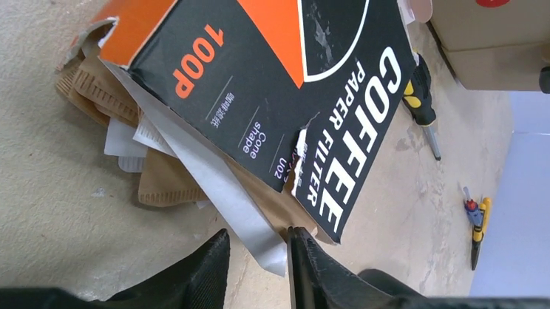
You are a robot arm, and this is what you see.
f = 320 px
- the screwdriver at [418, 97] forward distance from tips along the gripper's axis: 7 in.
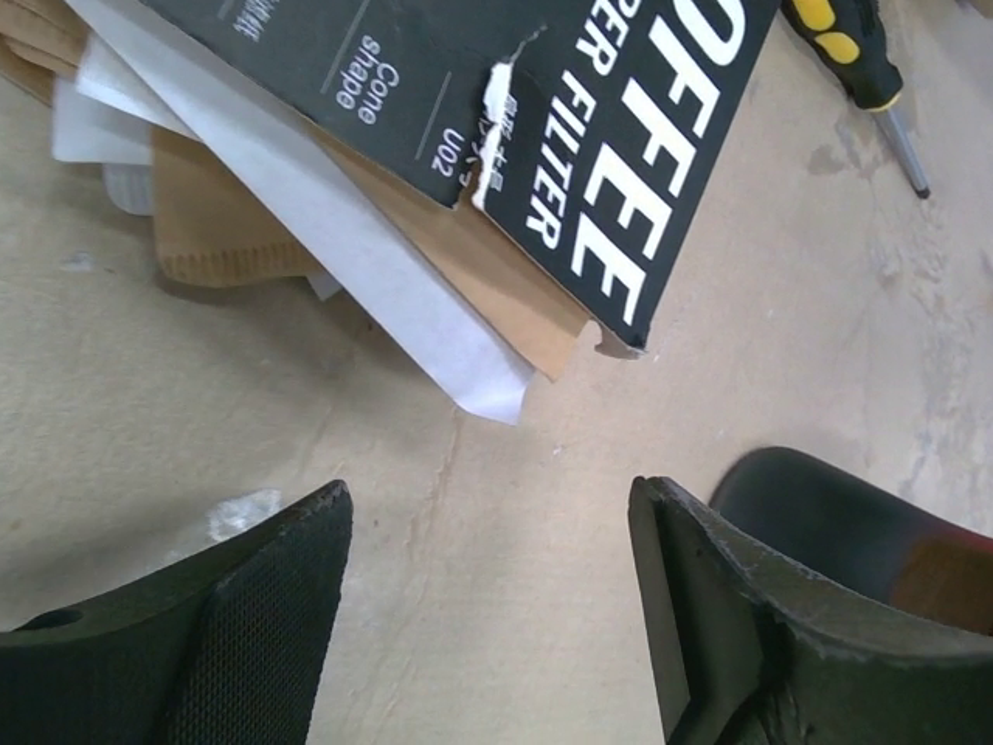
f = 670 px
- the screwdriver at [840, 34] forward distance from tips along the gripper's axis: 7 in.
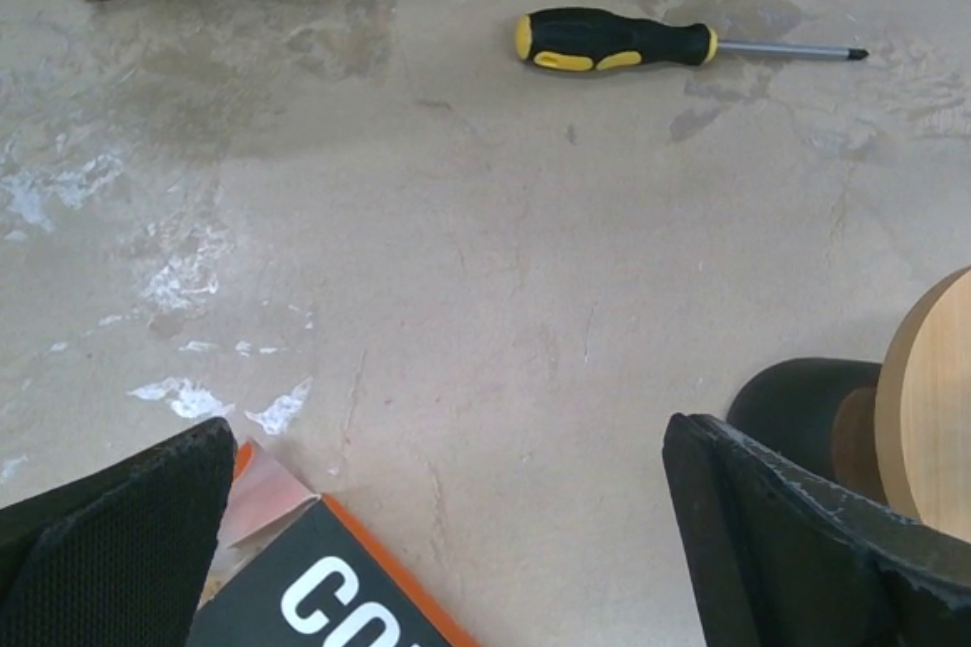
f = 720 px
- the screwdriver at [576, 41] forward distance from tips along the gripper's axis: 10 in.
